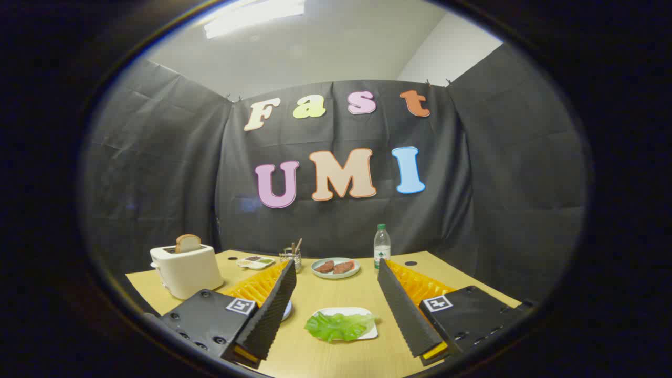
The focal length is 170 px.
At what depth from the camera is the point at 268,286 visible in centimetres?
9.3

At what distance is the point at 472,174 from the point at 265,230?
1.368m

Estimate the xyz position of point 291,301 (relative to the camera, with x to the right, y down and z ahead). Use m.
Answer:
(-0.143, 0.357, 0.402)

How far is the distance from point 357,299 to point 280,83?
190.8 centimetres

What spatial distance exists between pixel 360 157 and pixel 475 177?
74.7cm

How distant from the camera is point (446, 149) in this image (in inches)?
34.74

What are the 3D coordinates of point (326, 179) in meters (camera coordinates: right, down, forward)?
(-0.079, -0.111, 1.003)

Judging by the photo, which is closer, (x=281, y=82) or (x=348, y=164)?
(x=348, y=164)

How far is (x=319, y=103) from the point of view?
105.6cm

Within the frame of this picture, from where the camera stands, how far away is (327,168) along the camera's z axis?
1008 mm

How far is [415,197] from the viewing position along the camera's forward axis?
93.3 cm

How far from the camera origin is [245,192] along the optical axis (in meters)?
1.017

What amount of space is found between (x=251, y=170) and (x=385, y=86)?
1.203m

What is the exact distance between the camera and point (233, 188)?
3.310ft

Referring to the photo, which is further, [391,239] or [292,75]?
[292,75]

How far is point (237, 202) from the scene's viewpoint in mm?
1000

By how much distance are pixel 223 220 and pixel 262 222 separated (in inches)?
12.10

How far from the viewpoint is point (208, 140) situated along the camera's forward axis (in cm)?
90.3

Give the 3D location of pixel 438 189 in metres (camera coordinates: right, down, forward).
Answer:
(0.560, -0.040, 0.871)

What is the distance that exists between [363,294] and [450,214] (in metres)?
0.729

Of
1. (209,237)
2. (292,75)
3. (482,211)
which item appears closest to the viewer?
(482,211)

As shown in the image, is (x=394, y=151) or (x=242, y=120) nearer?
(x=394, y=151)

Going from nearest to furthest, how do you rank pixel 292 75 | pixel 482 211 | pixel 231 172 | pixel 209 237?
pixel 482 211
pixel 209 237
pixel 231 172
pixel 292 75
